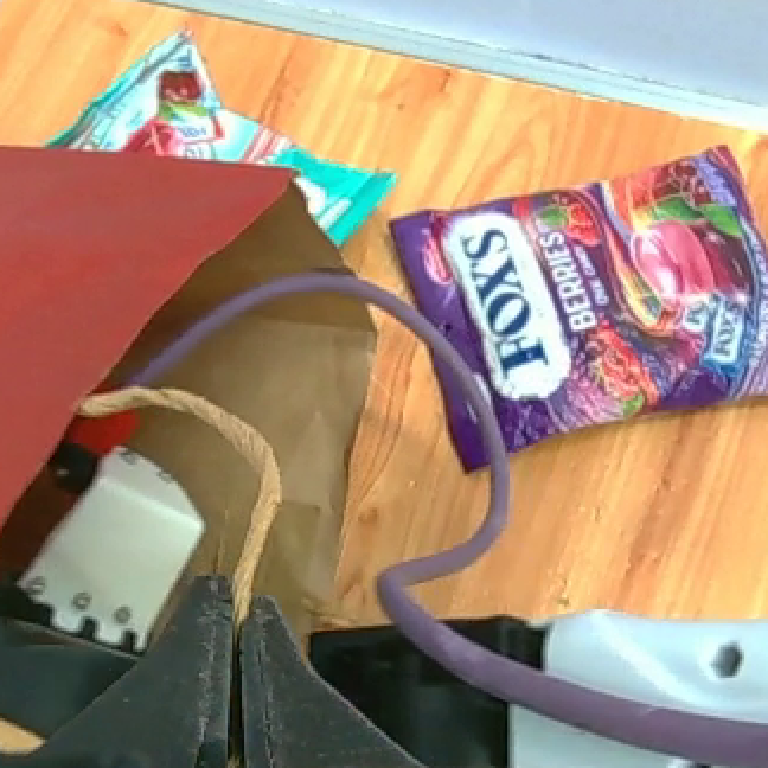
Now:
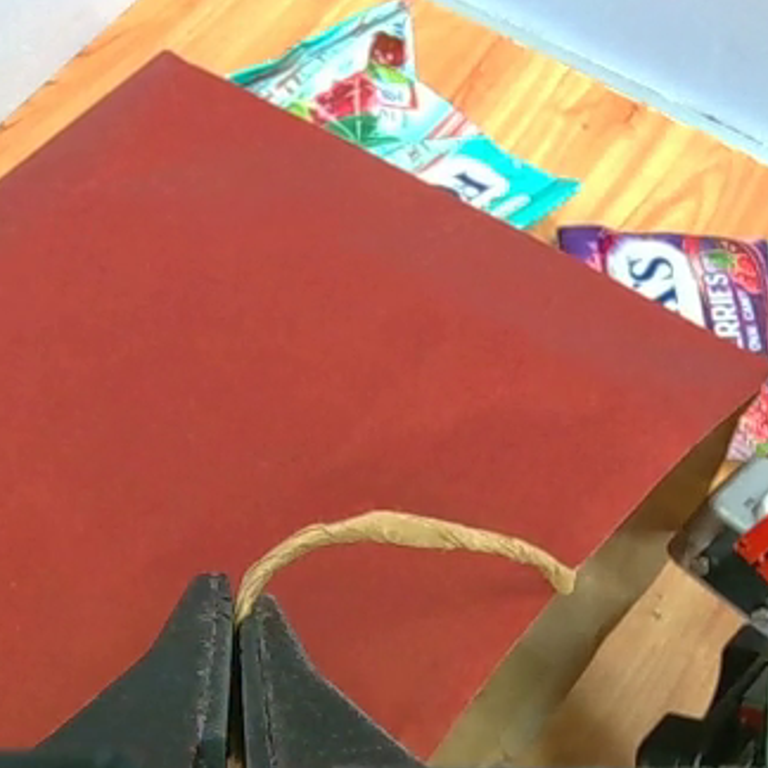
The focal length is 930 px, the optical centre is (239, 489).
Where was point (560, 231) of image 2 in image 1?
[392, 224]
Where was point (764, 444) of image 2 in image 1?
[633, 399]
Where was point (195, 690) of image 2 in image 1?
on the gripper
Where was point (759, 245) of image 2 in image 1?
[592, 189]
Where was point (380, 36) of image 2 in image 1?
[166, 76]
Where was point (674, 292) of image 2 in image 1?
[512, 263]
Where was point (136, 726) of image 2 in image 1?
on the gripper
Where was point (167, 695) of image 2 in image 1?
on the gripper
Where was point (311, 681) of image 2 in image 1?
on the gripper
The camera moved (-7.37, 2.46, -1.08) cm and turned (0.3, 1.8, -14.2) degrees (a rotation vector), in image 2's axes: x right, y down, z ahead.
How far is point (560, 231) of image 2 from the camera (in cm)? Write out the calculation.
In image 1: (392, 224)
Lens distortion: small
Corrected for the turn = (392, 224) rotated by (-0.3, -1.8, 14.2) degrees = (421, 272)
Disparity in x = 421 - 560 = -139 px
Pixels from centre = 421 - 239 = 182 px
Depth = (focal length · move right - pixels from centre · move ahead) / disparity = (930 · (-7.37) - 182 · (-1.08)) / (-139) = (-6854.1 - (-196.56)) / (-139) = -6657.54 / (-139) = 47.9 cm
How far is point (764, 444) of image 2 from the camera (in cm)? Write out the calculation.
In image 1: (633, 399)
Lens distortion: small
Corrected for the turn = (633, 399) rotated by (-0.3, -1.8, 14.2) degrees = (608, 499)
Disparity in x = 608 - 764 = -156 px
Pixels from centre = 608 - 239 = 369 px
Depth = (focal length · move right - pixels from centre · move ahead) / disparity = (930 · (-7.37) - 369 · (-1.08)) / (-156) = (-6854.1 - (-398.52)) / (-156) = -6455.58 / (-156) = 41.4 cm
